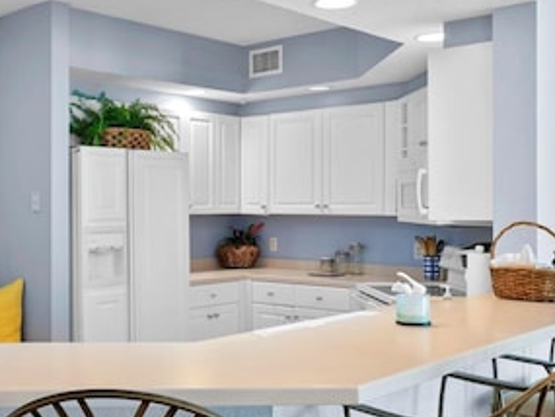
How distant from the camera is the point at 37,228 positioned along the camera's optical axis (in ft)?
13.9

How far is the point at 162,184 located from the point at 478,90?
208 centimetres

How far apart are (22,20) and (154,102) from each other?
1.34 m

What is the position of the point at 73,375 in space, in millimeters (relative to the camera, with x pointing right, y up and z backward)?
(-457, -372, -1598)

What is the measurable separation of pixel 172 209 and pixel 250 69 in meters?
1.60

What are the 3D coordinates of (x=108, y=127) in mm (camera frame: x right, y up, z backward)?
(-1063, 506, -4496)

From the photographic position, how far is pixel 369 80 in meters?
5.31

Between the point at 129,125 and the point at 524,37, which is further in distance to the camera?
the point at 129,125

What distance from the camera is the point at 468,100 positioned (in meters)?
3.49

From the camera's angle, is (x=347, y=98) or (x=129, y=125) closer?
(x=129, y=125)

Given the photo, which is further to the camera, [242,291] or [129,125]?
[242,291]

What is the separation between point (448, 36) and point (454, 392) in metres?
1.75

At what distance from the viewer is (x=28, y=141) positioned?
4.30 metres

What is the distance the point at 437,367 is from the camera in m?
1.86

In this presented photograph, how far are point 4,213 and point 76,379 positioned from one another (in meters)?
3.19

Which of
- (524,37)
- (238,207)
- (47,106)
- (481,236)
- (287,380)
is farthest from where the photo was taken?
(238,207)

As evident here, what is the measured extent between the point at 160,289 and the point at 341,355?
2.90 meters

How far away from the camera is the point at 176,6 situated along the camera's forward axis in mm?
4533

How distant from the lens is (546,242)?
325cm

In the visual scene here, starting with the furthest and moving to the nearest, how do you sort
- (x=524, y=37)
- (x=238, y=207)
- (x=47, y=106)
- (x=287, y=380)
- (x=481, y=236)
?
1. (x=238, y=207)
2. (x=481, y=236)
3. (x=47, y=106)
4. (x=524, y=37)
5. (x=287, y=380)

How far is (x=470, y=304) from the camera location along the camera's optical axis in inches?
111

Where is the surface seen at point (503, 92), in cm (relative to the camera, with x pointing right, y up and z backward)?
(96, 50, -328)

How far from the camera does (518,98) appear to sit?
3.23m
